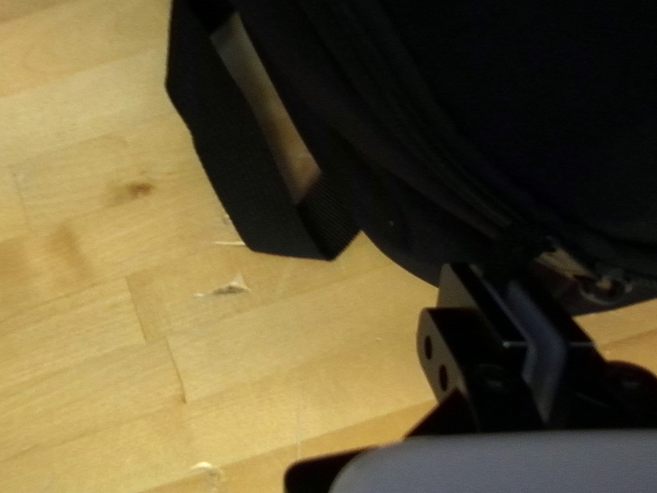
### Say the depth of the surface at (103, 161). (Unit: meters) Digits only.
0.233

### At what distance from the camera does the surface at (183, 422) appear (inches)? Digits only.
9.2

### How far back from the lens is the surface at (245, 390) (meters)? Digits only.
0.236

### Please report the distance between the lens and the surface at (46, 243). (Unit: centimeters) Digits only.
22.8

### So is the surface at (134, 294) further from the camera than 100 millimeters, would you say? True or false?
True

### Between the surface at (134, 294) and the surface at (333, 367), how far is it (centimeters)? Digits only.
8.5

